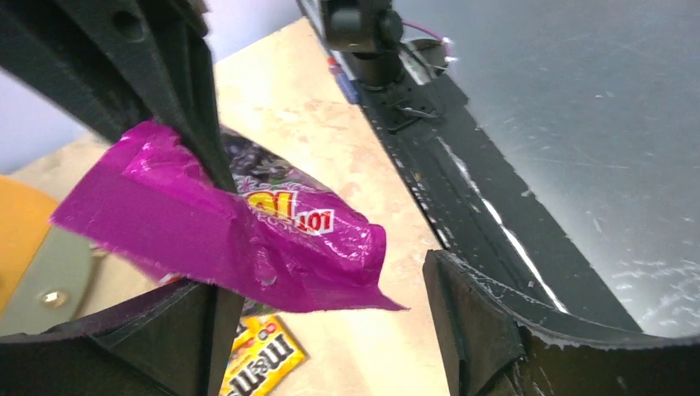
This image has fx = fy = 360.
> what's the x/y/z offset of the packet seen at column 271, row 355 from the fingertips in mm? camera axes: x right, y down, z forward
[-81, 138, 225]
